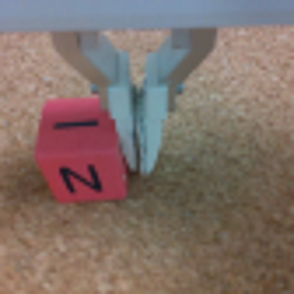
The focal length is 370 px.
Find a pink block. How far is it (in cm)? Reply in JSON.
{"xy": [78, 155], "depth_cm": 14.4}
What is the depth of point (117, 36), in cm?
26.2
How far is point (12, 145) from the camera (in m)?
0.201
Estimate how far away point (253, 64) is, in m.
0.239
